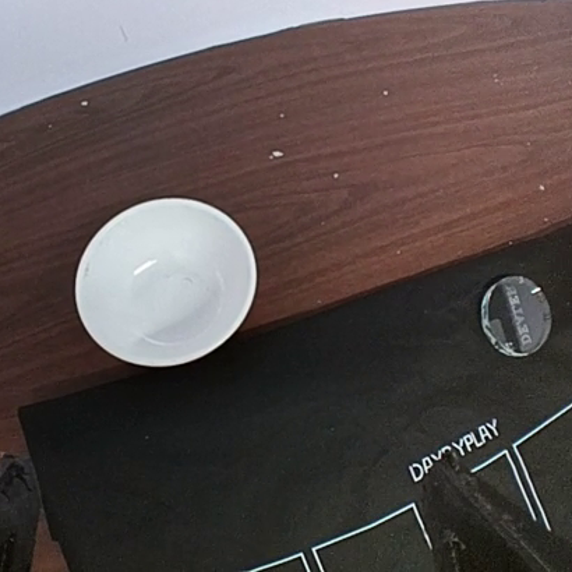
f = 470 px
<question>Gripper needs to go left or right to reach the bowl at (166, 272)? Reply in plain English.</question>
<answer>left</answer>
<question>how far ahead of the gripper tips is the bowl at (166, 272) along its axis
Measure in cm. Reply in plain English.</question>
<answer>Roughly 23.5 centimeters.</answer>
